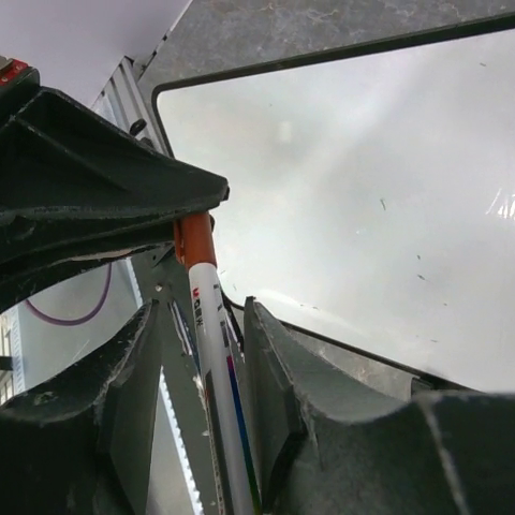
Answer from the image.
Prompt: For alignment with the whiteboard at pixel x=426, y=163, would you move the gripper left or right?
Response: Right, no doubt.

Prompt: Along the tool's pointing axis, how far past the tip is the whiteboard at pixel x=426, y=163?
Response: It's 0.095 metres.

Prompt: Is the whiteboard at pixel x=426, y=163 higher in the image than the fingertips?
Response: Yes.

